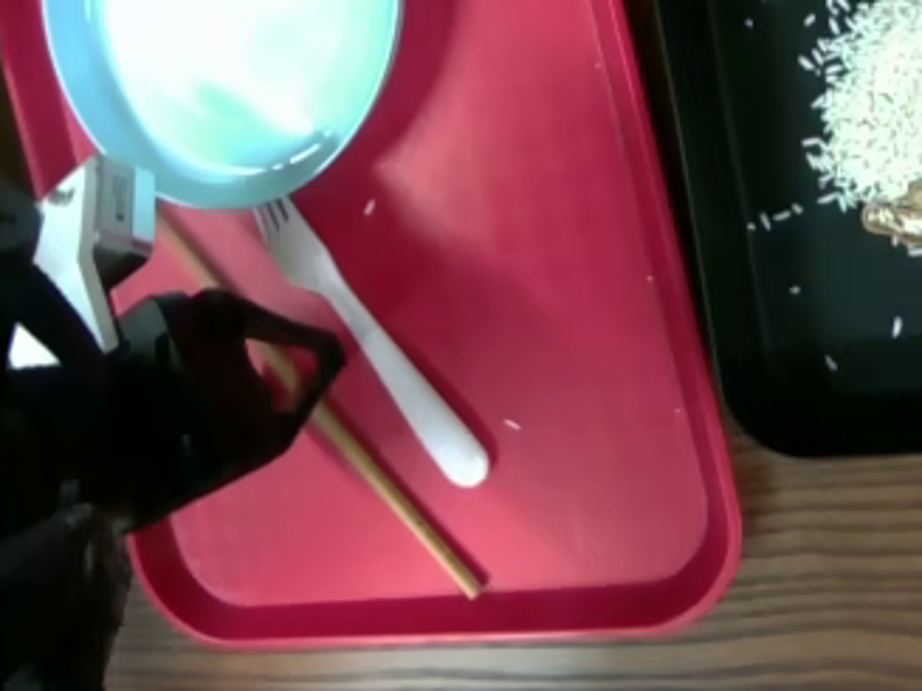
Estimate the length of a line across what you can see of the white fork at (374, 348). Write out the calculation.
Real size ≈ 14.8 cm
Edges: (263, 206), (478, 482)
Size in pixels = √((478 − 263)² + (482 − 206)²) = 350 px
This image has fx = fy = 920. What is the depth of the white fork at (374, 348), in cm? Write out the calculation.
Distance = focal length × real size / size in pixels = 920 × 14.8 / 350 = 38.9 cm
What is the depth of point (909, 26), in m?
0.30
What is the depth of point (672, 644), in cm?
35.8
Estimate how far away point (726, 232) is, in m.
0.33
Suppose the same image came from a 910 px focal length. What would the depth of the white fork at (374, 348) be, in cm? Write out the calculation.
Distance = focal length × real size / size in pixels = 910 × 14.8 / 350 = 38.5 cm
